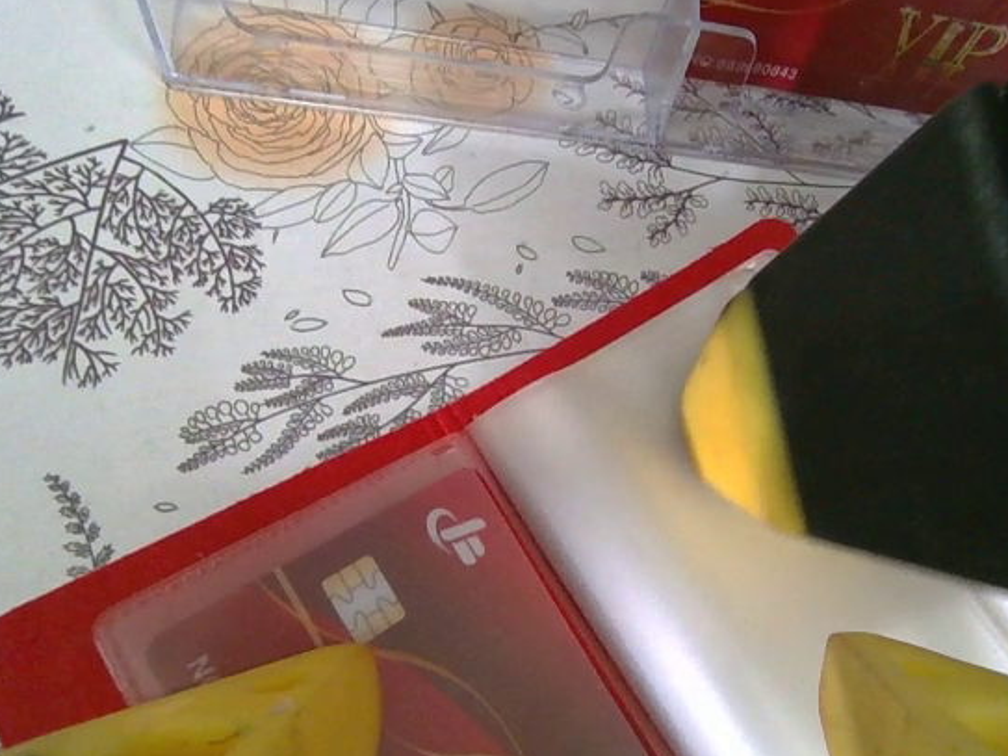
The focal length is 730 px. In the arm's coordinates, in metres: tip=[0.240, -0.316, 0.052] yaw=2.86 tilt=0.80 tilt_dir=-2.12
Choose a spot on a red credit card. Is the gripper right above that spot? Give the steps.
Red credit card: at (509, 753)
Going straight down, the gripper lands at: (556, 668)
Gap right in the picture ~ -0.008 m
Gap up in the picture ~ -0.013 m
Picture right, in the arm's axes = (cos(yaw), sin(yaw)) = (cos(2.86), sin(2.86)) = (-0.961, 0.278)
Picture up, in the arm's axes = (-sin(yaw), cos(yaw)) = (-0.278, -0.961)
Move = gap right * picture right + gap up * picture up = -0.008 * (-0.961, 0.278) + (-0.013) * (-0.278, -0.961) = (0.011, 0.010) m
Goal = tip + move = (0.240, -0.316) + (0.011, 0.010) = (0.251, -0.306) m
Length of the move = sqrt(0.011**2 + 0.010**2) = 0.015 m
Lined up (within 0.02 m)? 0.015 < 0.02, so yes
